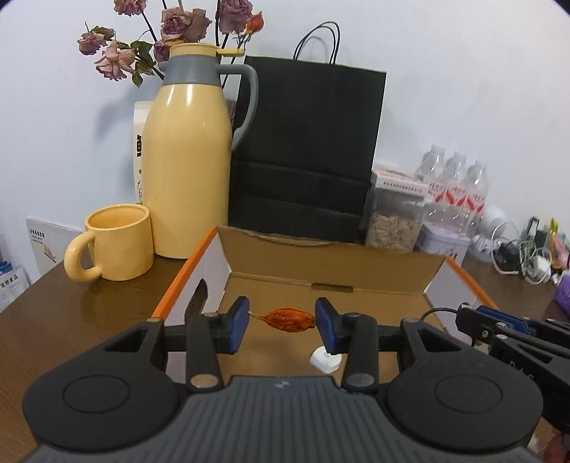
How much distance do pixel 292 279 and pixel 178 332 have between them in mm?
266

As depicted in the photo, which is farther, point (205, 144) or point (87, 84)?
point (87, 84)

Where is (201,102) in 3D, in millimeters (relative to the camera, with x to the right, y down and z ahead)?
(-108, -180, 309)

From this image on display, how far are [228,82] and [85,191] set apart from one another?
549mm

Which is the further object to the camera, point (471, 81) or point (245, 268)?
point (471, 81)

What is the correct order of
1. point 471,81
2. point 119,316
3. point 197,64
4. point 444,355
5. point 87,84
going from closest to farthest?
point 444,355, point 119,316, point 197,64, point 471,81, point 87,84

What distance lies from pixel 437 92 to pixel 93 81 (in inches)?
34.80

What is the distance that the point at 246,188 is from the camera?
0.478 meters

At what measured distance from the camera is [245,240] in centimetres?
33.0

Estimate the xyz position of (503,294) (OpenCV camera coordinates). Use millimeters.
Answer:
(431, 111, 379)

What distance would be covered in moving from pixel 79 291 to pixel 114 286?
2.09 inches

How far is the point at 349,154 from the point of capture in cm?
43.0

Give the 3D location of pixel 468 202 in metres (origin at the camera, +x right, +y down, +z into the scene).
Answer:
(0.419, -0.080, 0.493)

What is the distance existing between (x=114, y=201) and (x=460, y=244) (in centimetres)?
86.8

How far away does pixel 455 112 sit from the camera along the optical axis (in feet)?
1.511

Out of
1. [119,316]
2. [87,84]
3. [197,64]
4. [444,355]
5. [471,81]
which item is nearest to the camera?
[444,355]

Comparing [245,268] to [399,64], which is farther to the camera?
[399,64]

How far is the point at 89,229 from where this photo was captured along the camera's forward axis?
0.872 feet

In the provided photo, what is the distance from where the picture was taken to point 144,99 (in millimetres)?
527

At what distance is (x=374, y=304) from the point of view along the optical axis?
33.1 cm

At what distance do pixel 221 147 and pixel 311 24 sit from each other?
0.366 metres

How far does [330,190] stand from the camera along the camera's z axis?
459 mm

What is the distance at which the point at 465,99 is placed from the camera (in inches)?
17.42
